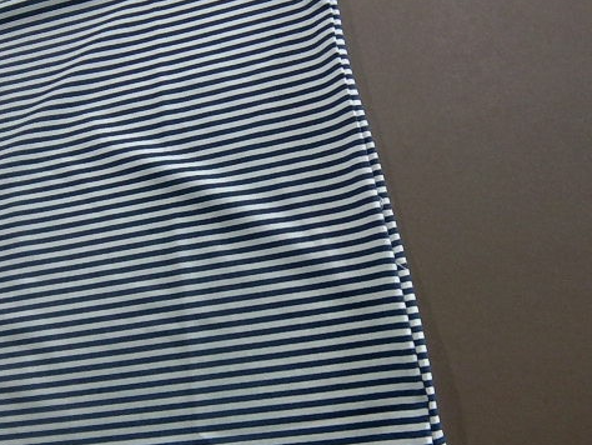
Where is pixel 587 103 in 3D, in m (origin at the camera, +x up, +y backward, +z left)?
(0.060, -0.286, -0.146)

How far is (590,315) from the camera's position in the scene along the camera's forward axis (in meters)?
0.264

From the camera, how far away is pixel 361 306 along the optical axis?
28.8cm

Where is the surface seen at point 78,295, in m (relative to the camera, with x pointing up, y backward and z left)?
(-0.041, -0.326, 0.121)

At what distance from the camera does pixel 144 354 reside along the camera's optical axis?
0.309 meters

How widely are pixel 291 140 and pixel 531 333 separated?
157mm

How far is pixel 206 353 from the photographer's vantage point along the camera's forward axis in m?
0.301

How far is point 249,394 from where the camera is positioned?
292 millimetres

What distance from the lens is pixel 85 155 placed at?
34.5cm

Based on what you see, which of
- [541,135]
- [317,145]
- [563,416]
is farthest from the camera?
[317,145]

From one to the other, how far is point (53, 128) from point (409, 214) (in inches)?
8.57

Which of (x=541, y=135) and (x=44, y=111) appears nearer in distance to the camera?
(x=541, y=135)

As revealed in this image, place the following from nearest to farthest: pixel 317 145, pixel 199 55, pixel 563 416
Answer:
1. pixel 563 416
2. pixel 317 145
3. pixel 199 55

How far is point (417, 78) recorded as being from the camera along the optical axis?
1.021 ft

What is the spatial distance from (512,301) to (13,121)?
0.307 metres

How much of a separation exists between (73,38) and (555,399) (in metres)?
0.339

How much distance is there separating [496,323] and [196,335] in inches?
5.98

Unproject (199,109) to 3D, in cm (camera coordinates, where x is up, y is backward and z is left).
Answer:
(6.5, -33.5, 5.6)

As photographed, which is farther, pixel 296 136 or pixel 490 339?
pixel 296 136

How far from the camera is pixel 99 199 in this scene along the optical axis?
0.336m

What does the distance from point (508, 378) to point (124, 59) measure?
0.279 metres

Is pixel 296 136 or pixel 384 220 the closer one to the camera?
pixel 384 220

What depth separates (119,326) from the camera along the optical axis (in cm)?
31.6
